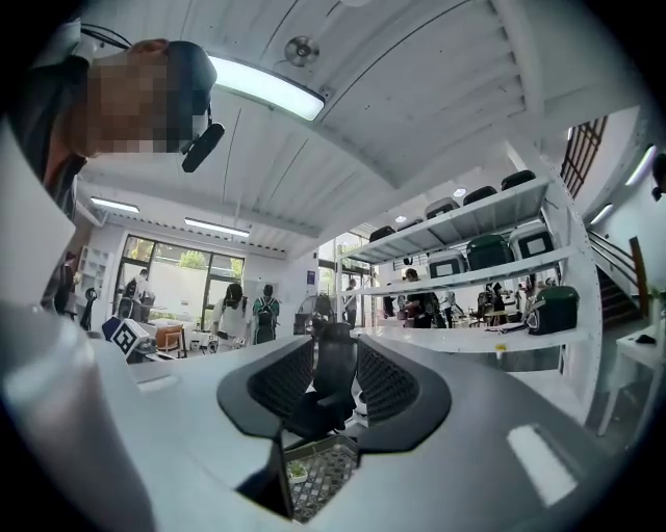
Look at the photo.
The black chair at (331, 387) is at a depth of 1.14 metres.
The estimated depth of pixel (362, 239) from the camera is 7.91 metres.
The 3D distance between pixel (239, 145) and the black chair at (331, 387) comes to 2.60 metres.
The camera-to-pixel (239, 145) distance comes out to 1.36 metres.
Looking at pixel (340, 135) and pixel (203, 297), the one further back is pixel (203, 297).
